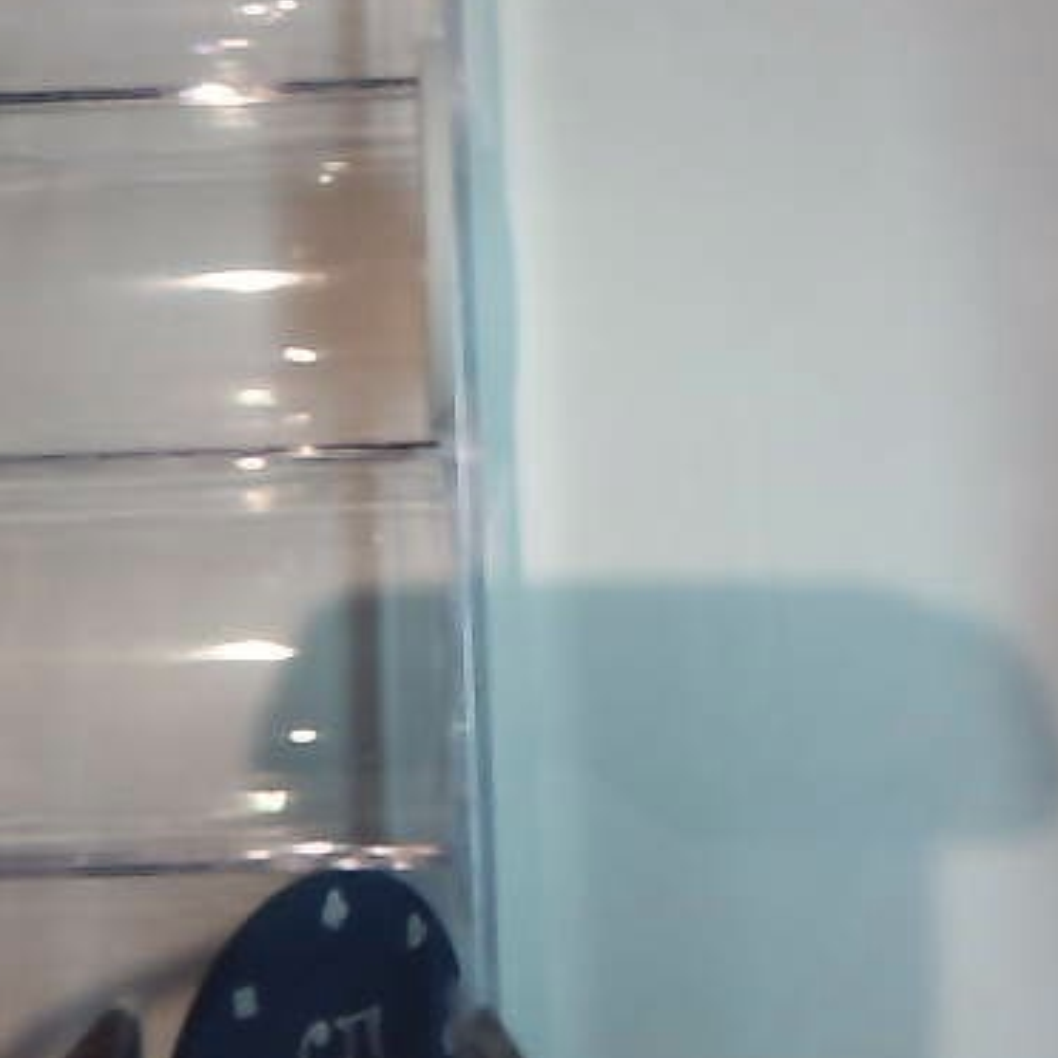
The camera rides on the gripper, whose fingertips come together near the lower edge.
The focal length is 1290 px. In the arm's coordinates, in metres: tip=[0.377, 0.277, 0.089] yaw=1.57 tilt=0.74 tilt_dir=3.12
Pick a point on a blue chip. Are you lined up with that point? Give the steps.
Blue chip: at (314, 1053)
Spot straight below the gripper: (312, 981)
Error right in the picture ≈ 0.000 m
Error up in the picture ≈ -0.005 m
Picture right, in the arm's axes = (cos(yaw), sin(yaw)) = (cos(1.57), sin(1.57)) = (0.001, 1.000)
Picture up, in the arm's axes = (-sin(yaw), cos(yaw)) = (-1.000, 0.001)
Move = error right * picture right + error up * picture up = 0.000 * (0.001, 1.000) + (-0.005) * (-1.000, 0.001) = (0.005, 0.000) m
Goal = tip + move = (0.377, 0.277) + (0.005, 0.000) = (0.382, 0.277) m
Length of the move = sqrt(0.005^2 + 0.000^2) = 0.005 m
Lined up (within 0.02 m)? 0.005 < 0.02, so yes
